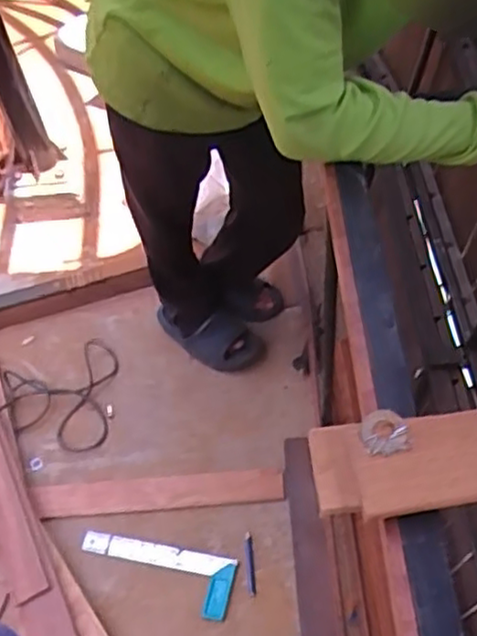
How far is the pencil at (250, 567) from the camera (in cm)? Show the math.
Edge pixels: (248, 532), (252, 595)
Actual span across the view ≈ 12.1 cm
Span in pixels = √((252 - 248)² + (595 - 532)²) = 63 px
Focal length ≈ 680 px
Depth = focal length · actual span / span in pixels = 680 · 12.1 / 63 = 130.6 cm
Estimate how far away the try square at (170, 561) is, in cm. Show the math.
Edge pixels: (81, 550), (232, 586)
Actual span across the view ≈ 29.4 cm
Span in pixels = √((232 - 81)² + (586 - 550)²) = 155 px
Depth = focal length · actual span / span in pixels = 680 · 29.4 / 155 = 129.0 cm
